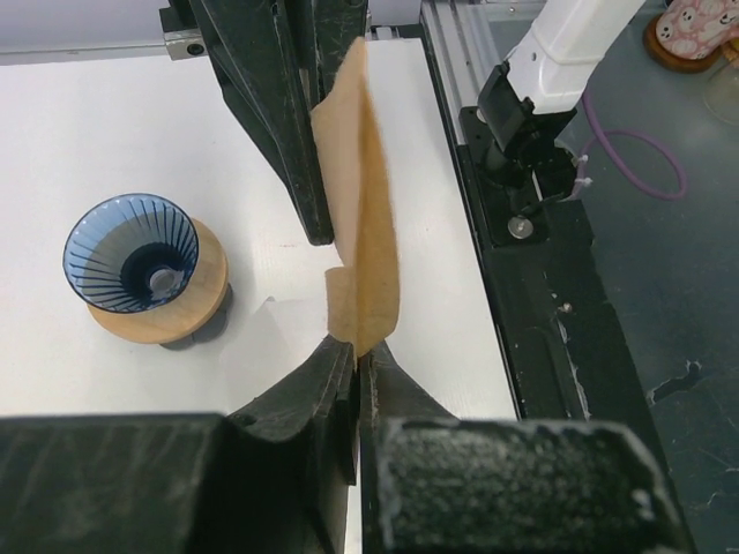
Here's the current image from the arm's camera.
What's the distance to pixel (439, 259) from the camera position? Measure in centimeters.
51.3 centimeters.
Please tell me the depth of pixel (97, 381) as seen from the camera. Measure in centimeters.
44.2 centimeters.
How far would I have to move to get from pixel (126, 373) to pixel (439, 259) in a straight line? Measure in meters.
0.347 meters.
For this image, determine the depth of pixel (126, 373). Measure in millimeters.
446 millimeters.
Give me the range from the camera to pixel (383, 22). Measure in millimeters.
664 millimeters.
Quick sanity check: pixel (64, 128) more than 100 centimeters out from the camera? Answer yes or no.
No.
